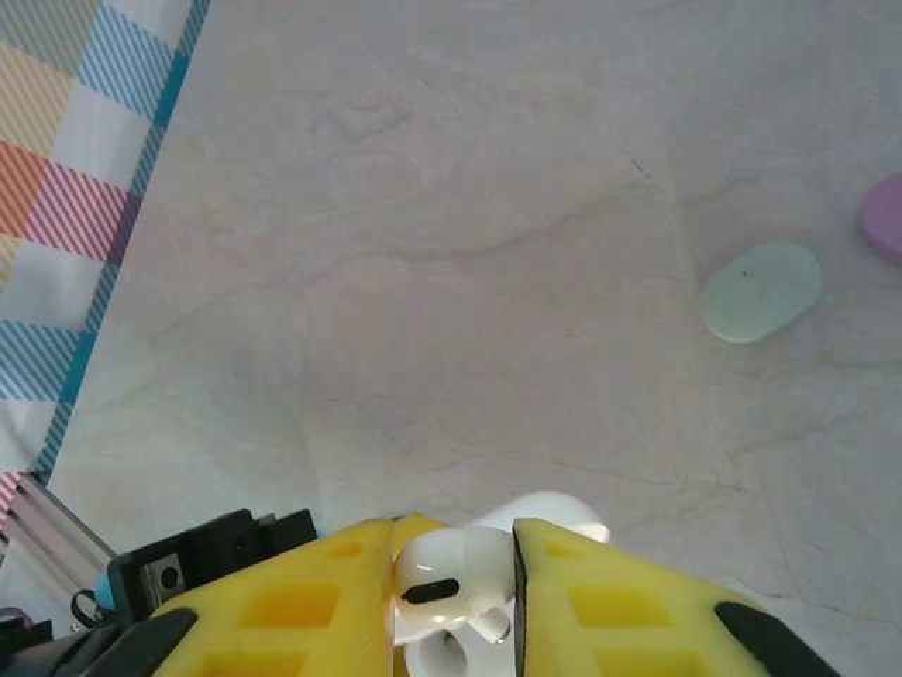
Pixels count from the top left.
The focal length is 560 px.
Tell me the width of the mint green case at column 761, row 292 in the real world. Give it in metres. Something like 0.041 metres.
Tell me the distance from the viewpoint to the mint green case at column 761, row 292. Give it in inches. It's 11.1 inches away.
